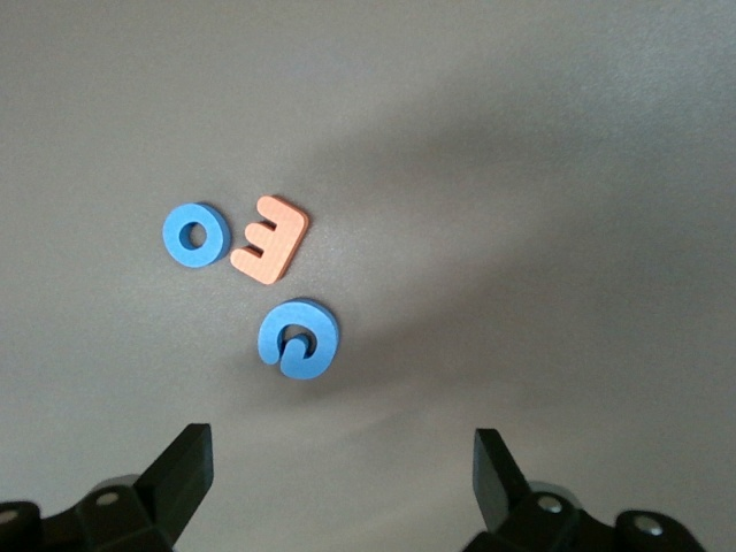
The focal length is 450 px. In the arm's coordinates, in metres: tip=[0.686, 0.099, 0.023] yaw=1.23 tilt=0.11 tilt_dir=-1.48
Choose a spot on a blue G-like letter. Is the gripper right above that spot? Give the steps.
Blue G-like letter: pixel (300, 365)
Where the gripper would land: (353, 419)
Error right in the picture ≈ -0.021 m
Error up in the picture ≈ 0.026 m
Picture right, in the arm's axes = (cos(yaw), sin(yaw)) = (cos(1.23), sin(1.23)) = (0.334, 0.942)
Picture up, in the arm's axes = (-sin(yaw), cos(yaw)) = (-0.942, 0.334)
Move = error right · picture right + error up · picture up = -0.021 · (0.334, 0.942) + 0.026 · (-0.942, 0.334) = (-0.032, -0.011) m
Goal = tip + move = (0.686, 0.099) + (-0.032, -0.011) = (0.654, 0.088) m
Length of the move = √((-0.032)² + (-0.011)²) = 0.034 m
Lined up (within 0.02 m)? 0.034 ≥ 0.02, so no
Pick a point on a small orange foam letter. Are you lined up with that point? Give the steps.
Small orange foam letter: pixel (280, 242)
Where the gripper would land: (353, 419)
Error right in the picture ≈ -0.027 m
Error up in the picture ≈ 0.075 m
Picture right, in the arm's axes = (cos(yaw), sin(yaw)) = (cos(1.23), sin(1.23)) = (0.334, 0.942)
Picture up, in the arm's axes = (-sin(yaw), cos(yaw)) = (-0.942, 0.334)
Move = error right · picture right + error up · picture up = -0.027 · (0.334, 0.942) + 0.075 · (-0.942, 0.334) = (-0.080, 0.000) m
Goal = tip + move = (0.686, 0.099) + (-0.080, 0.000) = (0.606, 0.099) m
Length of the move = √((-0.080)² + 0.000²) = 0.080 m
Lined up (within 0.02 m)? 0.080 ≥ 0.02, so no
